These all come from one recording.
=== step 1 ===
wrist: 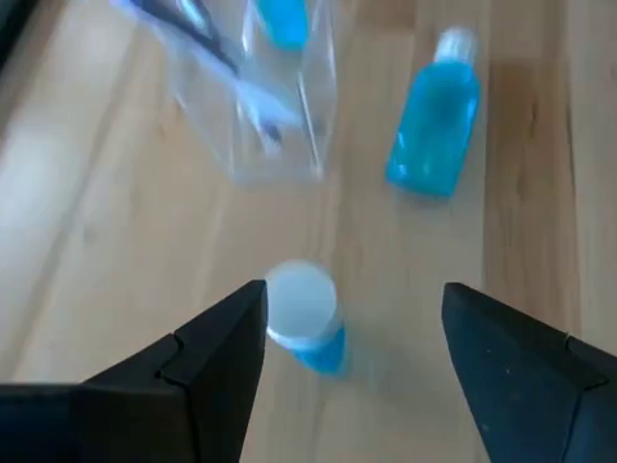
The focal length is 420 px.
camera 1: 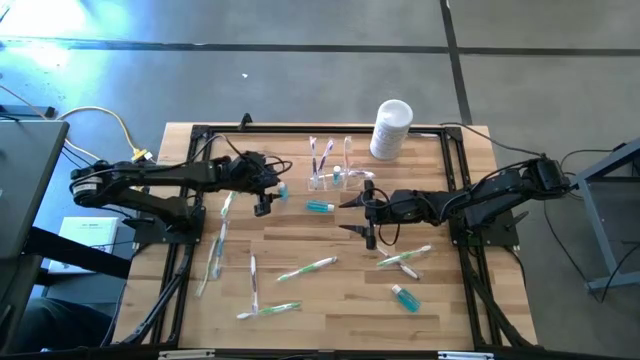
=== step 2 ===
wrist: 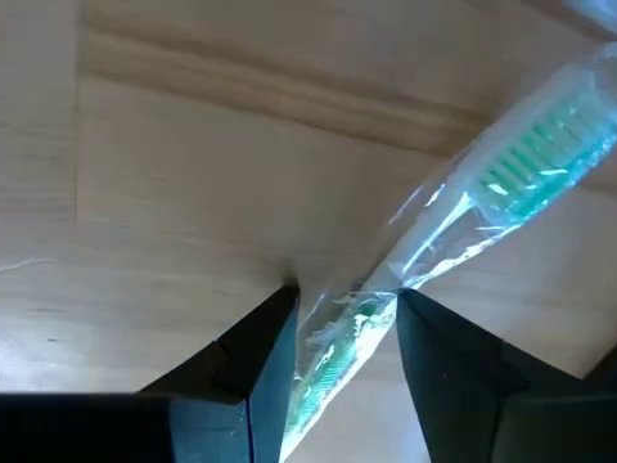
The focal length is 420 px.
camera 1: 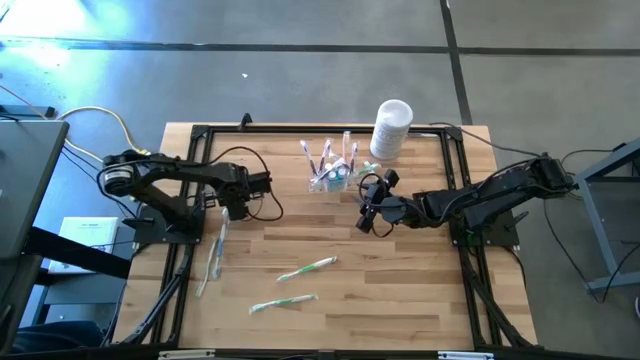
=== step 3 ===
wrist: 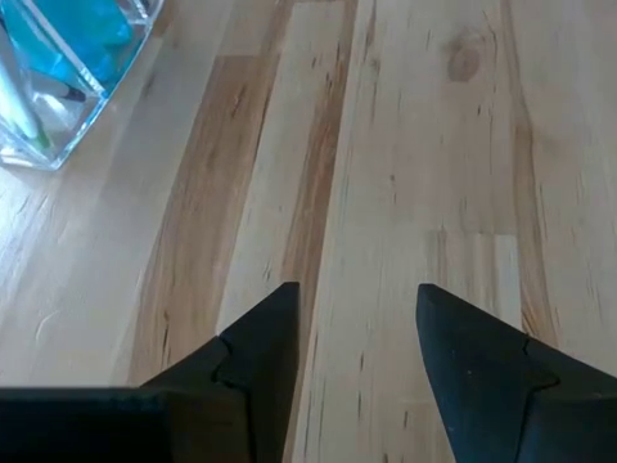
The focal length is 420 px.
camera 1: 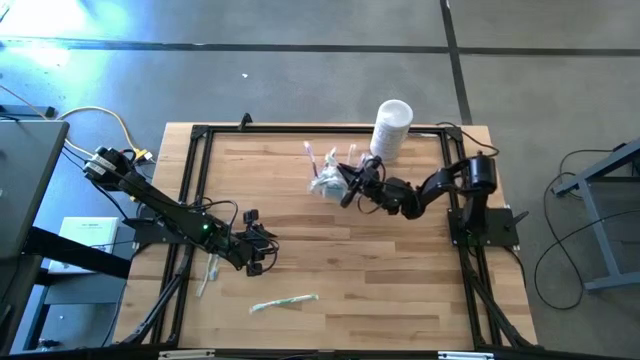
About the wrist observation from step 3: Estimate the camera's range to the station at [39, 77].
Around 252 mm.
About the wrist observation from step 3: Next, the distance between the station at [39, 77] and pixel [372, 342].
They're about 247 mm apart.
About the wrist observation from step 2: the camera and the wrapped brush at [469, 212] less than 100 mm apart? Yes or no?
Yes
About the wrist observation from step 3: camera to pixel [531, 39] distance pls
Close to 238 mm.
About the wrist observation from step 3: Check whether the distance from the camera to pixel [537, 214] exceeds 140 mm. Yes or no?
Yes
